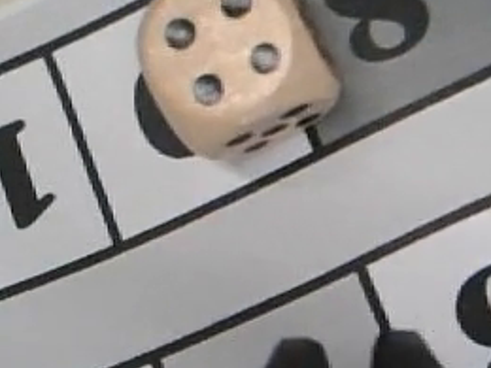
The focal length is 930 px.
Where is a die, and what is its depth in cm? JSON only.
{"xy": [235, 59], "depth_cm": 16.2}
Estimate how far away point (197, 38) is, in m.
0.16
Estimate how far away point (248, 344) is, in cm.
18.5
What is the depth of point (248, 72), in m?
0.16
